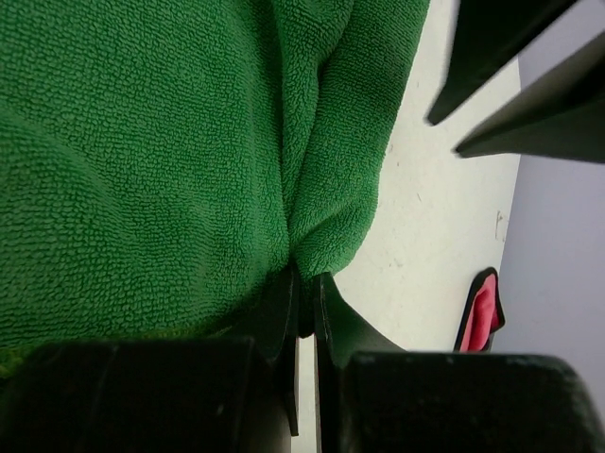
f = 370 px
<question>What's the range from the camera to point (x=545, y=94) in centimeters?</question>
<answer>9cm</answer>
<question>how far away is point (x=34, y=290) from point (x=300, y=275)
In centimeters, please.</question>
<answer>8cm</answer>
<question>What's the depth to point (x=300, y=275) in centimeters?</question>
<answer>14cm</answer>
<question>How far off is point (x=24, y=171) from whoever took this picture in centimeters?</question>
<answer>8cm</answer>
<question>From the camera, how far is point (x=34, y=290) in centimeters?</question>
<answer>8cm</answer>
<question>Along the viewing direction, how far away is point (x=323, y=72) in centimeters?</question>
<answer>14cm</answer>
